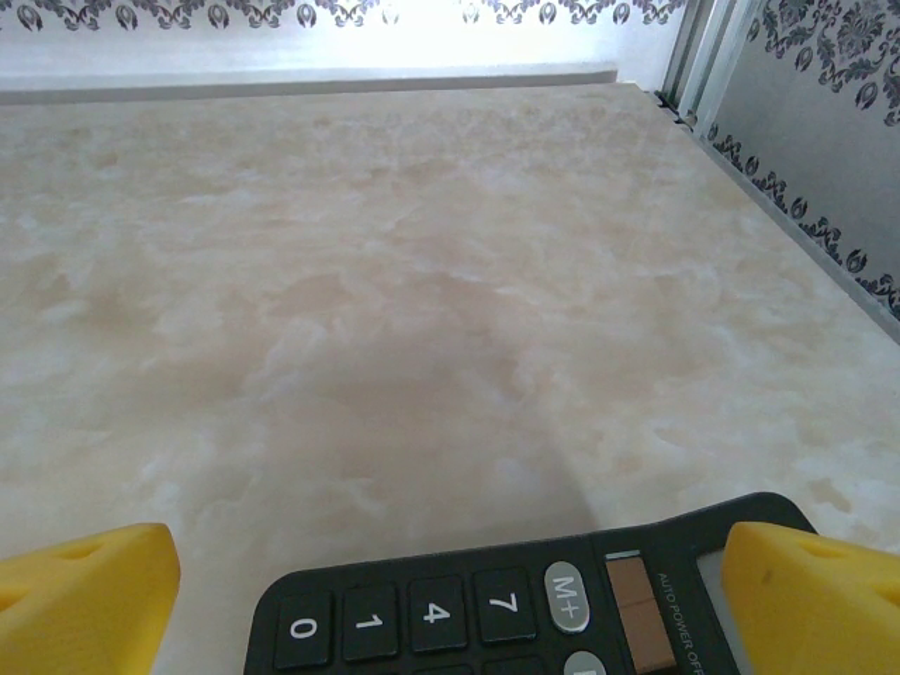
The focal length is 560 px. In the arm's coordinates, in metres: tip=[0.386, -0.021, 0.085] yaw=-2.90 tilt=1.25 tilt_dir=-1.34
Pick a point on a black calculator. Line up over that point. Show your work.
Black calculator: at (478, 608)
Spot straight below the gripper: (447, 656)
Offset right in the image ≈ 0.008 m
Offset up in the image ≈ 0.010 m
Image right, in the arm's axes = (cos(yaw), sin(yaw)) = (cos(-2.90), sin(-2.90)) = (-0.971, -0.239)
Image up, in the arm's axes = (-sin(yaw), cos(yaw)) = (0.239, -0.971)
Move = offset right × image right + offset up × image up = 0.008 × (-0.971, -0.239) + 0.010 × (0.239, -0.971) = (-0.005, -0.012) m
Goal = tip + move = (0.386, -0.021) + (-0.005, -0.012) = (0.381, -0.033) m
Length of the move = √((-0.005)² + (-0.012)²) = 0.013 m
Lined up to begin with (within 0.02 m)? 0.013 < 0.02, so yes
